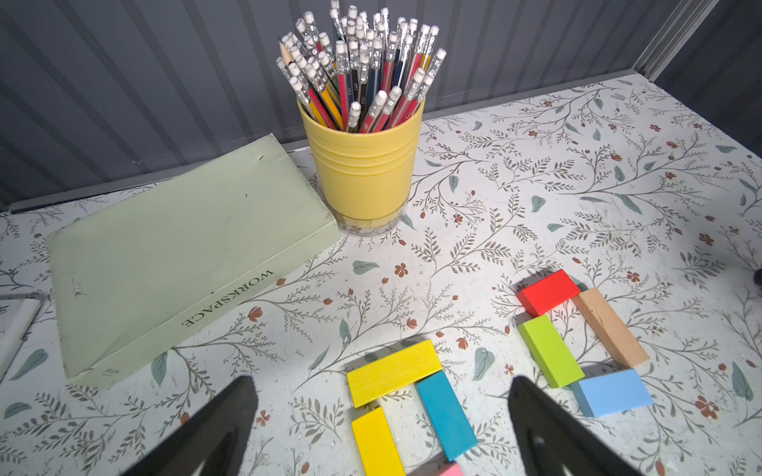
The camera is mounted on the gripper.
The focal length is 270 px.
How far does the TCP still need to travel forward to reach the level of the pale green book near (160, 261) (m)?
Approx. 0.179 m.
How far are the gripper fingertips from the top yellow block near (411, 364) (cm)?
Approx. 18.0 cm.
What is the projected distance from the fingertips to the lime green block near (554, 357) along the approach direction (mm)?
Approx. 121 mm.
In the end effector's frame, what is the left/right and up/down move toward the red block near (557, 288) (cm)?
Right: 19.7 cm / down: 9.5 cm.
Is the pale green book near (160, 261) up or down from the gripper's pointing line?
Down.
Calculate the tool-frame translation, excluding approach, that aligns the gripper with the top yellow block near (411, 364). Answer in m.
Right: 0.030 m / down: 0.133 m.
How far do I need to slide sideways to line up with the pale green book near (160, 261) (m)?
Left: 0.234 m.
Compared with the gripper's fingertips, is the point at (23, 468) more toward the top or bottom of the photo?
Bottom.
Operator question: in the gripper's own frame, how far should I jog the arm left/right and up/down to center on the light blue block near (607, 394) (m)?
Right: 0.210 m / down: 0.145 m.
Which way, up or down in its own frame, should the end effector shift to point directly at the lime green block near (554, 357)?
Down.
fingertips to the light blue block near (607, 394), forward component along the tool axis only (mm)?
Approx. 96 mm.
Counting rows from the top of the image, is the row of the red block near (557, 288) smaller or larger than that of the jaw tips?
Smaller.
